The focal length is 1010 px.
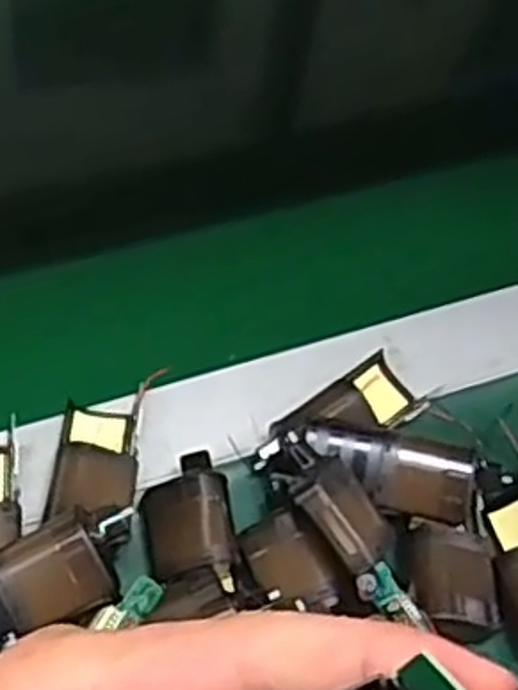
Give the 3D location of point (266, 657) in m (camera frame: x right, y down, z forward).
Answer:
(0.001, 0.055, 0.179)

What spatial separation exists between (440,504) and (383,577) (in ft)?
0.177

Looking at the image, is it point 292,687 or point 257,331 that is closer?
point 292,687

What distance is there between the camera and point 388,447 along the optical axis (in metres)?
0.456

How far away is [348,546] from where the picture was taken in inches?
16.23

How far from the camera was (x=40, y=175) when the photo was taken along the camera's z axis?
2.853 ft

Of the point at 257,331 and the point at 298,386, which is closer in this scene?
the point at 298,386

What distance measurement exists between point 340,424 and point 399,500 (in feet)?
0.139

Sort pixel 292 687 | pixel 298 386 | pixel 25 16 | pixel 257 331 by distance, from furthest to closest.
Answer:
pixel 25 16 → pixel 257 331 → pixel 298 386 → pixel 292 687

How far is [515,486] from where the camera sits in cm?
46.3

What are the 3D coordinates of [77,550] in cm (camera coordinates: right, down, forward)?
(-7.1, 8.0, 39.1)

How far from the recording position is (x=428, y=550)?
447mm

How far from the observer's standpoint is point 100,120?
0.858 meters

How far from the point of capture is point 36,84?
2.796 ft

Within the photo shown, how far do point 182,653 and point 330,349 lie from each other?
13.75 inches

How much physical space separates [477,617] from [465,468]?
0.064 m

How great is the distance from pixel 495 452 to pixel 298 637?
0.318 metres

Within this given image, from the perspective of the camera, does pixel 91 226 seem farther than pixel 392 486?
Yes

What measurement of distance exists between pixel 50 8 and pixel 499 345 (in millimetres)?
509

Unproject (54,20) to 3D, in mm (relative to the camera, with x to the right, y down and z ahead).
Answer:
(-172, -274, 838)

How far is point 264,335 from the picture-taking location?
728mm

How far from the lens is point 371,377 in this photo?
506 millimetres

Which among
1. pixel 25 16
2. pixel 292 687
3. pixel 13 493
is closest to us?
pixel 292 687
